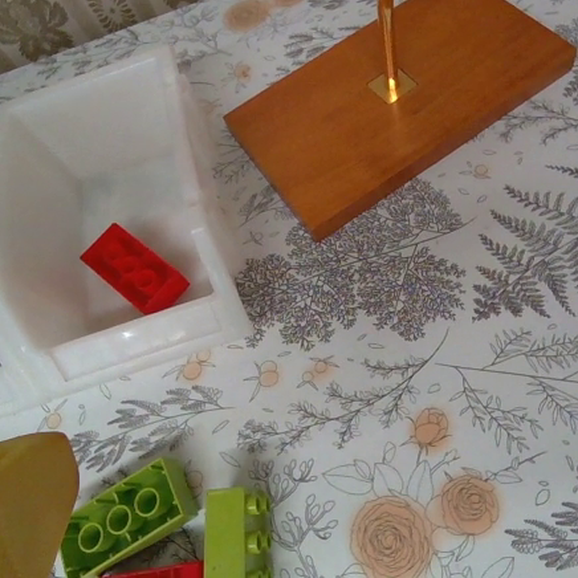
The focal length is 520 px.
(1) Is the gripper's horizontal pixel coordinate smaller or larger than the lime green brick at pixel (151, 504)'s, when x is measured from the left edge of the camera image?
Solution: larger
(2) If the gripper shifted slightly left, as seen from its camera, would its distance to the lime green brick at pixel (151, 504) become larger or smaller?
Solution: smaller
